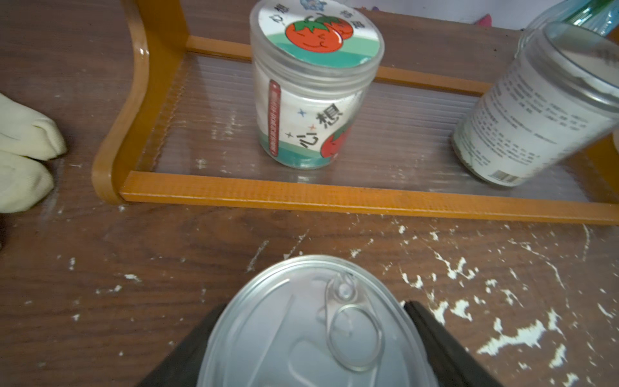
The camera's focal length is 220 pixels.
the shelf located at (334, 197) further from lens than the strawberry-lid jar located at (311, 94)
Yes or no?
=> yes
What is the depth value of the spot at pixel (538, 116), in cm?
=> Roughly 16.1 cm from the viewpoint.
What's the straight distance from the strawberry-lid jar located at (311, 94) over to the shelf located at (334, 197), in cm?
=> Roughly 7.7 cm in a straight line.
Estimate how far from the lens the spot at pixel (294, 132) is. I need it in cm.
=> Estimated at 15.4 cm.
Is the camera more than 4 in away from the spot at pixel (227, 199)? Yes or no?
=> yes
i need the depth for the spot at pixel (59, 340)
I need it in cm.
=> It's roughly 12.5 cm from the lens.
